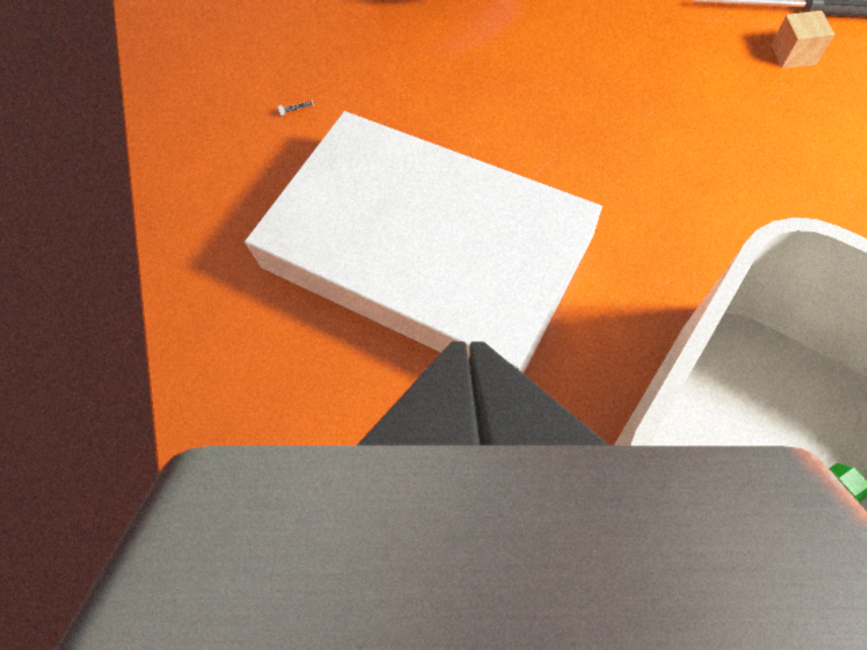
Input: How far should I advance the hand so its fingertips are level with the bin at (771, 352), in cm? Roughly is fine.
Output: 12 cm
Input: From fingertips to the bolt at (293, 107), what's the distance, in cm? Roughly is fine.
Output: 30 cm
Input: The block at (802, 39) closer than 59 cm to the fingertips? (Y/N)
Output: Y
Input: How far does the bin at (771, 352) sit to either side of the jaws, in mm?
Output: Right: 167 mm
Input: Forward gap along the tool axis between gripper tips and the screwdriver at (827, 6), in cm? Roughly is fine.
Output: 31 cm
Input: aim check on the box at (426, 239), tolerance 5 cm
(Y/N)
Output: Y
